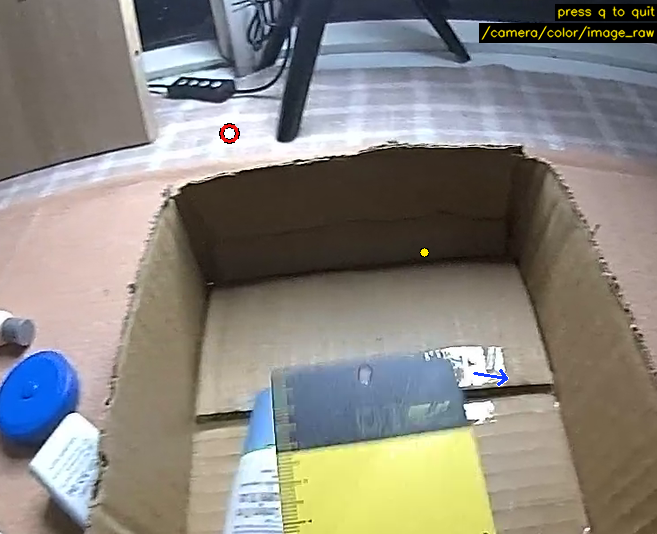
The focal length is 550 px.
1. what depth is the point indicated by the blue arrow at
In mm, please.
214
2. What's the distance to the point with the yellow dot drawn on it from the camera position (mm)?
266
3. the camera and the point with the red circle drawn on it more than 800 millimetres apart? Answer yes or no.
No.
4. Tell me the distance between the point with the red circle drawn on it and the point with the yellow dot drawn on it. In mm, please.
207
